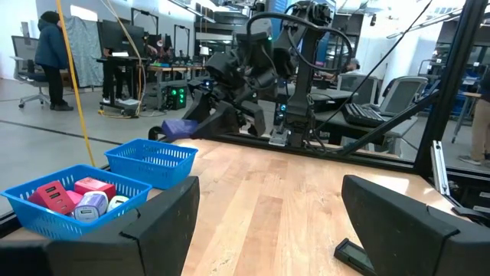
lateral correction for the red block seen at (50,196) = left
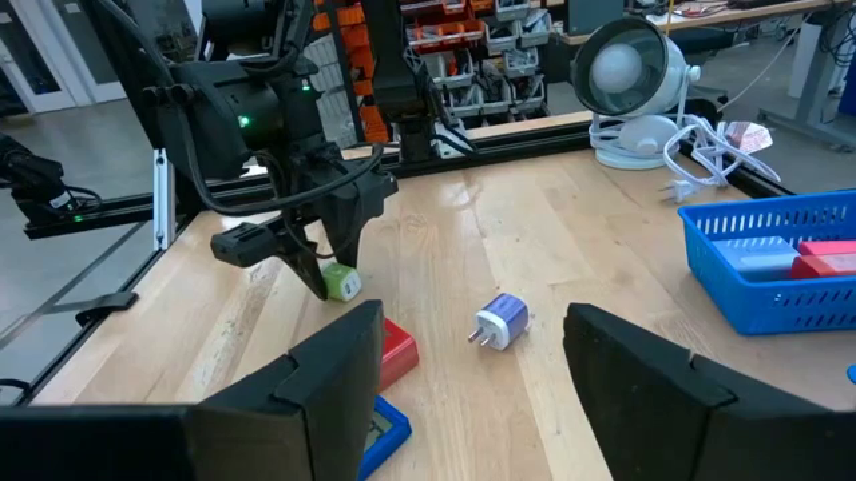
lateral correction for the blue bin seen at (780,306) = right
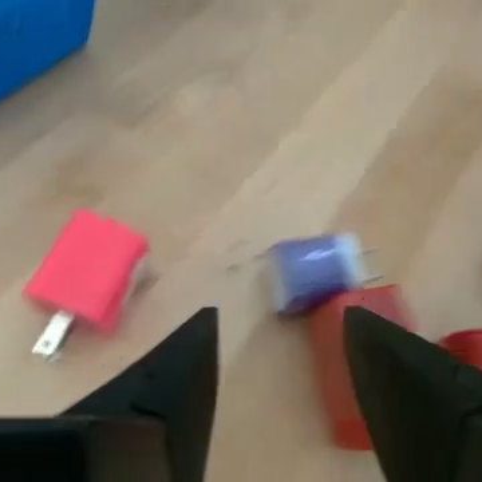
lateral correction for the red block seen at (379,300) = right
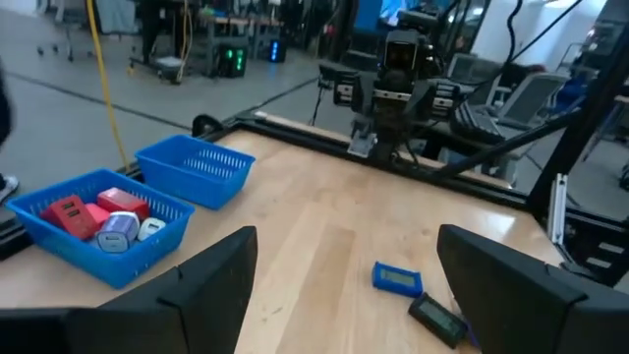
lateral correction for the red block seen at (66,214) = left
